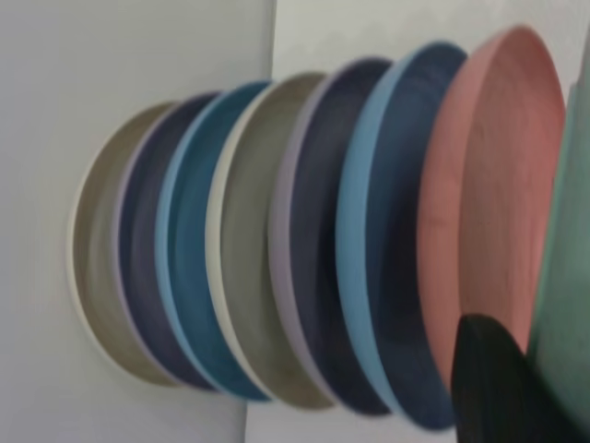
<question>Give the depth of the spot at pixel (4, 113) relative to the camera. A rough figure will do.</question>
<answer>Its depth is about 37cm.</answer>
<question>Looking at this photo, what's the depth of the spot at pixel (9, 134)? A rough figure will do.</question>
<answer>37cm, roughly.</answer>
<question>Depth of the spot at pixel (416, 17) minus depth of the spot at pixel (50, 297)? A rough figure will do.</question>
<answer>The spot at pixel (416, 17) is 7cm farther back.</answer>
